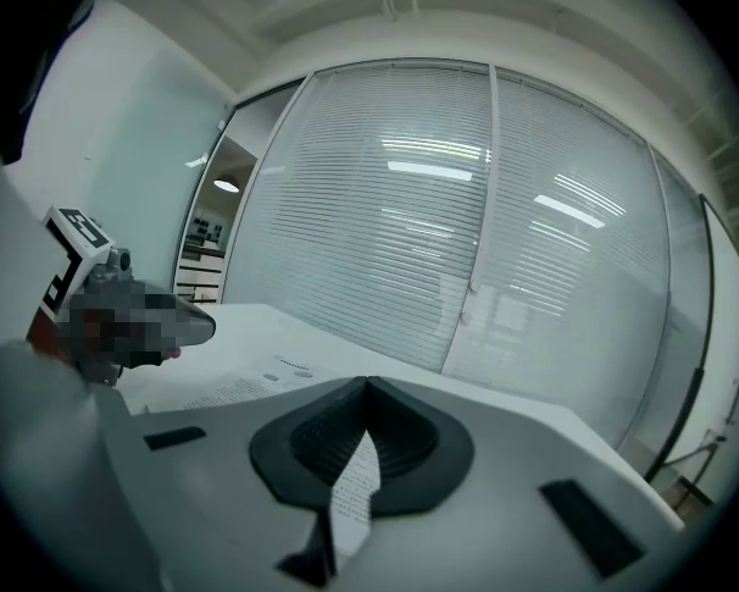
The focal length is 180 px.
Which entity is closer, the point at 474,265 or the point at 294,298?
the point at 474,265

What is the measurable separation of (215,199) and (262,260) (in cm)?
248.1

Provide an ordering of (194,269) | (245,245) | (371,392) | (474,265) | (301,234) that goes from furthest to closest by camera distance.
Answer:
1. (194,269)
2. (245,245)
3. (301,234)
4. (474,265)
5. (371,392)

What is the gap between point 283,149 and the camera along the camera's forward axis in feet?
2.483

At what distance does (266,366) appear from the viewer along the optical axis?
34.1 cm

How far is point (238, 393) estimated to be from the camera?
0.785 feet

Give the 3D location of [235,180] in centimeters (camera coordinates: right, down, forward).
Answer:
(-197.0, -169.2, 205.3)

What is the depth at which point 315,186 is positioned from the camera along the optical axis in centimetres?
69.3

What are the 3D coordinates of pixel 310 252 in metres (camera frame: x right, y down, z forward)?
(-0.235, -0.174, 0.697)

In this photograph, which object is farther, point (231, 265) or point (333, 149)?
point (231, 265)

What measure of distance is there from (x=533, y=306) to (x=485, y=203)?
0.364m

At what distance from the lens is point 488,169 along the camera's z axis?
493 mm

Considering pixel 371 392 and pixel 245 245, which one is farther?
pixel 245 245

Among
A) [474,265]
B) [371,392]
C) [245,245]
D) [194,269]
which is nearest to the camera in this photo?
[371,392]

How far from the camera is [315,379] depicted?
1.178 feet

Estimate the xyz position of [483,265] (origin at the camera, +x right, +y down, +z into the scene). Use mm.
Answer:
(352, -91, 512)

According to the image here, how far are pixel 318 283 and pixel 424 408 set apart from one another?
0.658 meters

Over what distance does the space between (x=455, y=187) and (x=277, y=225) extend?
2.446 ft

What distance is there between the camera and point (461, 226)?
0.533m

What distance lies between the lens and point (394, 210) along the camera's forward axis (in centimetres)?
59.9

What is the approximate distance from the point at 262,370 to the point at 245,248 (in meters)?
0.753

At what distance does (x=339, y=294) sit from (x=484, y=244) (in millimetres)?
516

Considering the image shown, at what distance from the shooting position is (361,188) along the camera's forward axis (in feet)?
2.078
